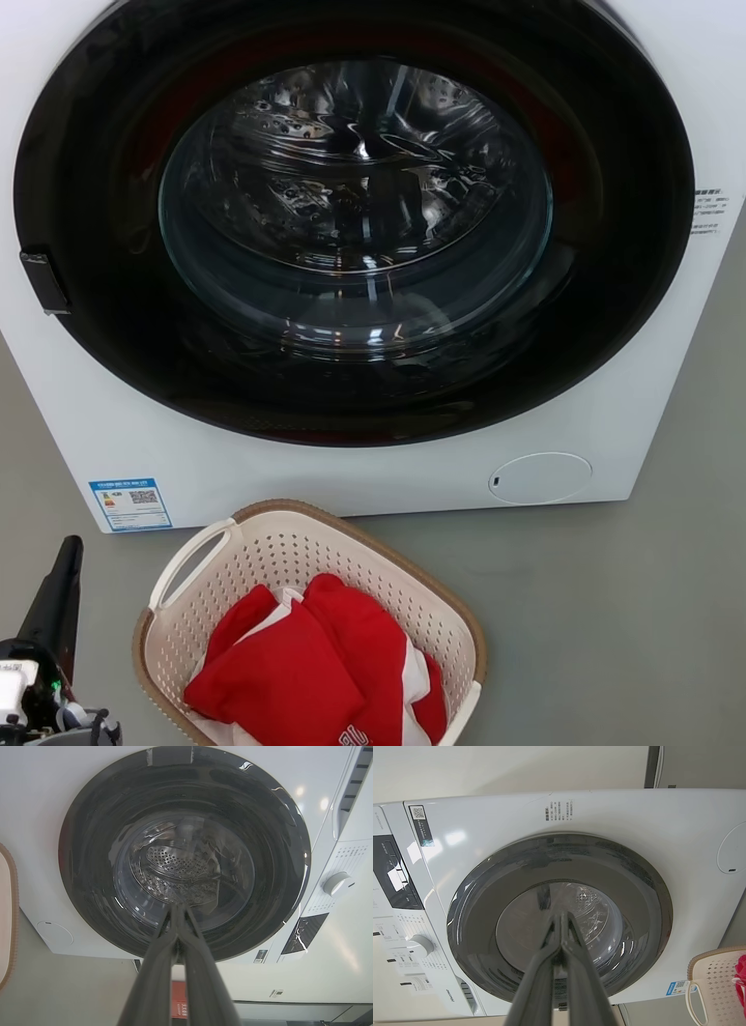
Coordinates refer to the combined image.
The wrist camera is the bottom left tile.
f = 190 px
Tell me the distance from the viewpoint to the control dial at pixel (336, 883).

0.405 m

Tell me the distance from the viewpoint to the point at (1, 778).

0.283 m

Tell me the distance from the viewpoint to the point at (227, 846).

0.372 m

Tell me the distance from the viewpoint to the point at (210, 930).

0.475 m

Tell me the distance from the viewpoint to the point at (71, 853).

0.344 m

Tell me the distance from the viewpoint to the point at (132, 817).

0.319 m

